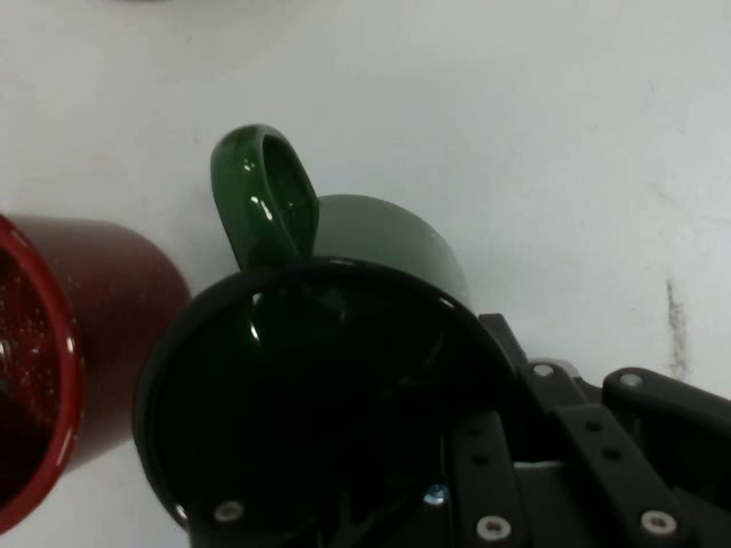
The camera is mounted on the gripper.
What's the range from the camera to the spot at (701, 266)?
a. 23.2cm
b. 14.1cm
a.

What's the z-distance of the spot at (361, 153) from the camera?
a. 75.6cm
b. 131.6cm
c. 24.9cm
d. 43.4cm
c.

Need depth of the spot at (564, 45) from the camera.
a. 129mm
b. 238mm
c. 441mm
b.

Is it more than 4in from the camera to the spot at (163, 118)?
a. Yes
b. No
a.

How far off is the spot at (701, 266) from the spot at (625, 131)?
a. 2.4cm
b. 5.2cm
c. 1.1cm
b.

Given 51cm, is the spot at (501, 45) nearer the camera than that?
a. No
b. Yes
b.

